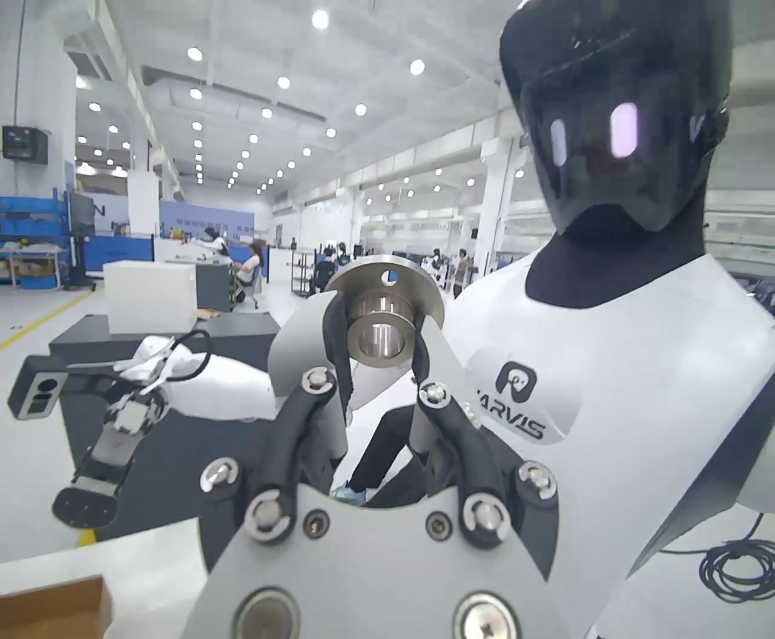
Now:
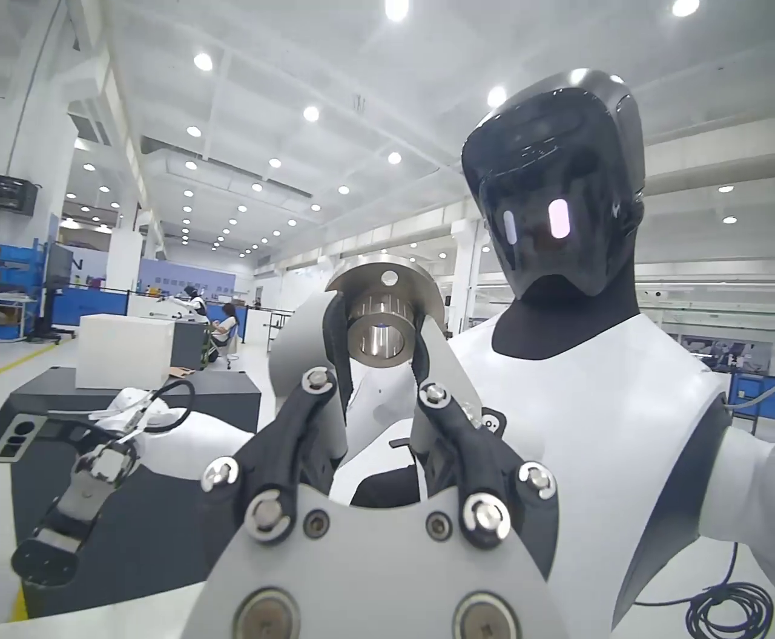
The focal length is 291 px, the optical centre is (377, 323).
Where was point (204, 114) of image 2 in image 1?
[204, 32]
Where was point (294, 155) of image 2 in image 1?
[304, 71]
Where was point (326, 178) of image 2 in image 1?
[341, 96]
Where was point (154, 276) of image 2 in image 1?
[175, 218]
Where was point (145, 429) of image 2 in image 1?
[167, 379]
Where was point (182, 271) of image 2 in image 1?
[201, 211]
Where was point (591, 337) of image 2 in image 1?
[647, 283]
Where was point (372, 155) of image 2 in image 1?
[391, 65]
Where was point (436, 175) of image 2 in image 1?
[465, 86]
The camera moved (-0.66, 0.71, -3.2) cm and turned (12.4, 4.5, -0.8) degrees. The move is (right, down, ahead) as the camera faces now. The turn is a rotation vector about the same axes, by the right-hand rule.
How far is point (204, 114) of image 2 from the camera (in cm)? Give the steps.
Match in image 1: (204, 32)
Lens distortion: too large to triangulate
Estimated depth ≈ 467.2 cm
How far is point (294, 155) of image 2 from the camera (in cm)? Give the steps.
Match in image 1: (304, 71)
Lens distortion: too large to triangulate
Estimated depth ≈ 547.4 cm
